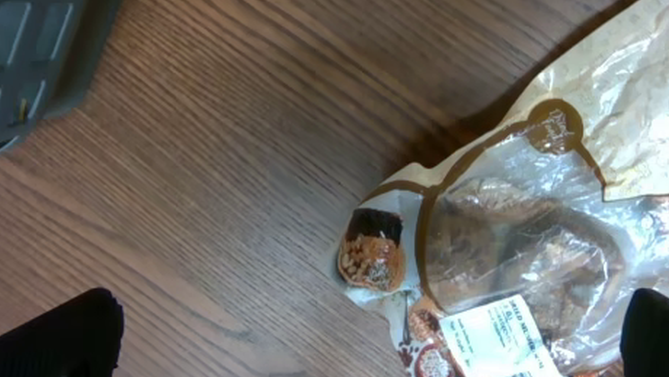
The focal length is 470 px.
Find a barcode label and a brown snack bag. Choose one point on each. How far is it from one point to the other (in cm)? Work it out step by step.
Barcode label: at (499, 351), depth ~ 20.8 cm
Brown snack bag: at (642, 182), depth ~ 18.4 cm
Difference across the image ~ 9.1 cm
Depth difference = 20.8 - 18.4 = 2.4 cm
Straight-line distance = sqrt(difference across the image**2 + depth difference**2) = sqrt(9.1**2 + 2.4**2) = 9.4 cm
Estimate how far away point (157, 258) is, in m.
0.267
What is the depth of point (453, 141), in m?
0.220
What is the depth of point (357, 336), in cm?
25.2
